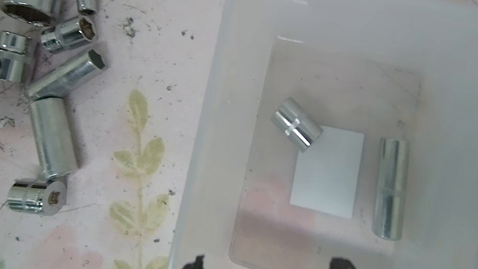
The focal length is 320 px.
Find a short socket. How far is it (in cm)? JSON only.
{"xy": [297, 125], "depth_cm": 19.0}
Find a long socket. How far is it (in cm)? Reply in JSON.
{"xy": [389, 189], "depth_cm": 16.9}
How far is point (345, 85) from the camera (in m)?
0.19
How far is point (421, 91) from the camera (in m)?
0.18
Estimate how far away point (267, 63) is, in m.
0.20
